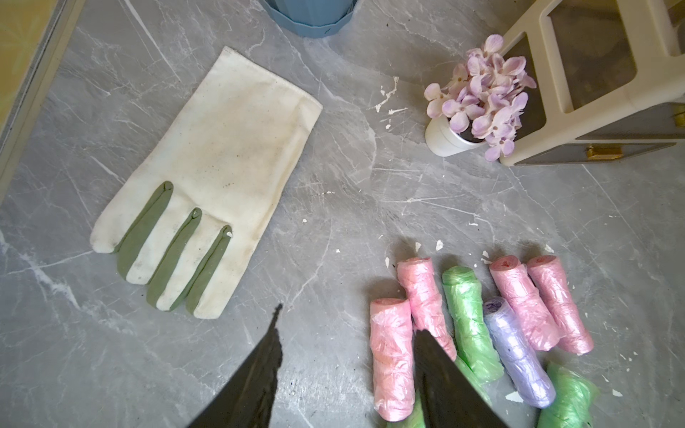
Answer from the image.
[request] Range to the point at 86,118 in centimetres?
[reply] Measured from the camera, the point at 86,118 is 24.6 cm away.
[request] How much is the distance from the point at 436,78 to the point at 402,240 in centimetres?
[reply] From the point at 436,78 to the point at 402,240 it is 22.3 cm.
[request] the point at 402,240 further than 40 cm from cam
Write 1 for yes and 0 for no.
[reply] 0
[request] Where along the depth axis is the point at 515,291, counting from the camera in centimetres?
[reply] The range from the camera to the point at 515,291 is 27.8 cm.
